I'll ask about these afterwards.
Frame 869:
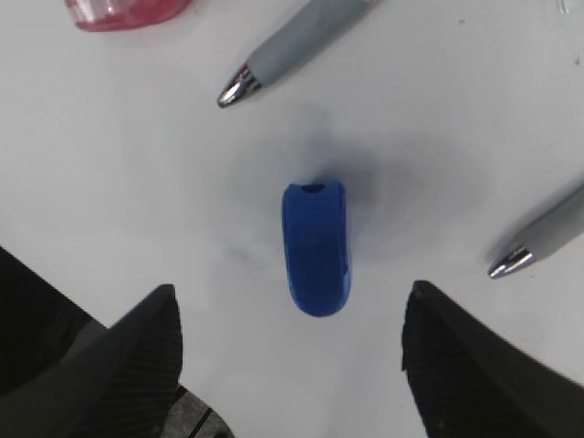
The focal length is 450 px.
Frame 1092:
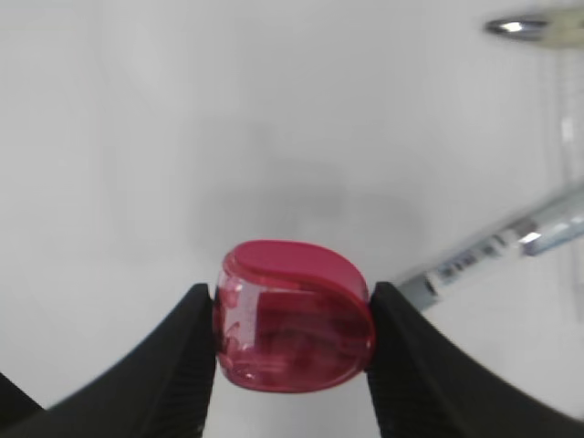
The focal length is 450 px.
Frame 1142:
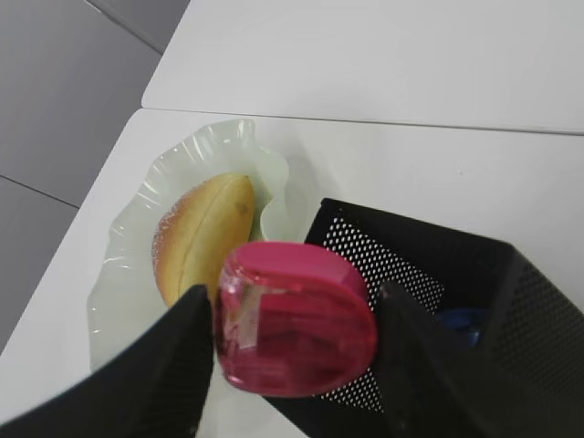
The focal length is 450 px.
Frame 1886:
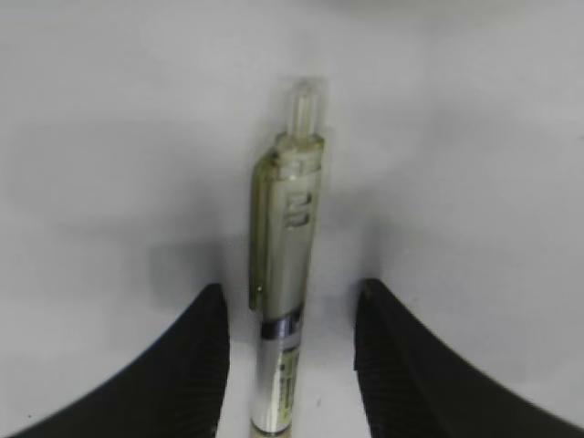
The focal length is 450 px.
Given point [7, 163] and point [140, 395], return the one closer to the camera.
point [140, 395]
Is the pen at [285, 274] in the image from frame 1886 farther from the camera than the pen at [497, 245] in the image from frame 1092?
No.
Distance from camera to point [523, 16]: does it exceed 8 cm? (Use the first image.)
Yes.
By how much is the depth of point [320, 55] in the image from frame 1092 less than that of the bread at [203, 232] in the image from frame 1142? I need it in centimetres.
17.0
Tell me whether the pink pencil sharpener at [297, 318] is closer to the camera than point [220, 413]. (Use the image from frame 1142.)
Yes.
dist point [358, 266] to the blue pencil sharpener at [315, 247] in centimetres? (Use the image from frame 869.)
4.6
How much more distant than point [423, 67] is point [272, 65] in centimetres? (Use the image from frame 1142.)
14.8
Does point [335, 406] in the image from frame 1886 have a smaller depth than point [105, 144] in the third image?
Yes.
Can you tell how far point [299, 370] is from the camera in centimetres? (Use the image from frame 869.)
20.0
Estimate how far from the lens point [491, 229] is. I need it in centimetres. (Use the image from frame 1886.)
10.5
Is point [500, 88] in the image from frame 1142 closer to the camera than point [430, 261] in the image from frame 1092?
No.
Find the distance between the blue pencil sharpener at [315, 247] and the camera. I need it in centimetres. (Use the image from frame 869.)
13.3
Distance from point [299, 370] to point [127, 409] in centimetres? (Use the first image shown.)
12.7
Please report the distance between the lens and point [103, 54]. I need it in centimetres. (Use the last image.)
9.6
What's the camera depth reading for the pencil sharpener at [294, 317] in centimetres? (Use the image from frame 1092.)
10.9
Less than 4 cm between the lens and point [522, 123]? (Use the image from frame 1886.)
No.
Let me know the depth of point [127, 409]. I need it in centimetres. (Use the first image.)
8.4
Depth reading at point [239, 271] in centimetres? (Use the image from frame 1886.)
11.6
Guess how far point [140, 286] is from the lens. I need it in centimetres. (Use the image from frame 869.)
19.0
